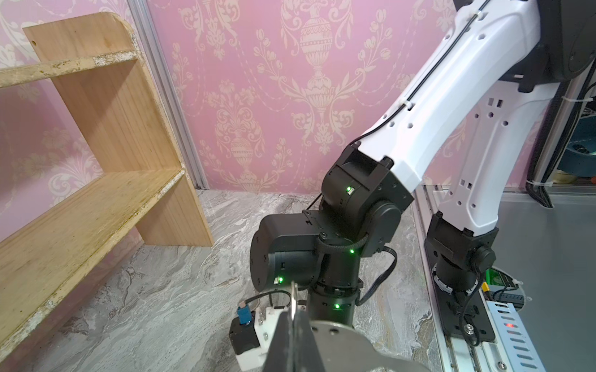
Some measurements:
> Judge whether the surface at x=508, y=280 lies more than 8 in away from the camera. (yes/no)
Yes
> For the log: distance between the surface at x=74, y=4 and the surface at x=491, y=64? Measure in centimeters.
Somewhere around 77.1 cm.
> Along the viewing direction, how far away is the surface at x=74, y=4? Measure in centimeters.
51.6 cm from the camera.
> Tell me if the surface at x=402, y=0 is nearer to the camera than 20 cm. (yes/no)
No
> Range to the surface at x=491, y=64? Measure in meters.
About 0.229 m.
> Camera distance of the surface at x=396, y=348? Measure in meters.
That's 0.388 m.
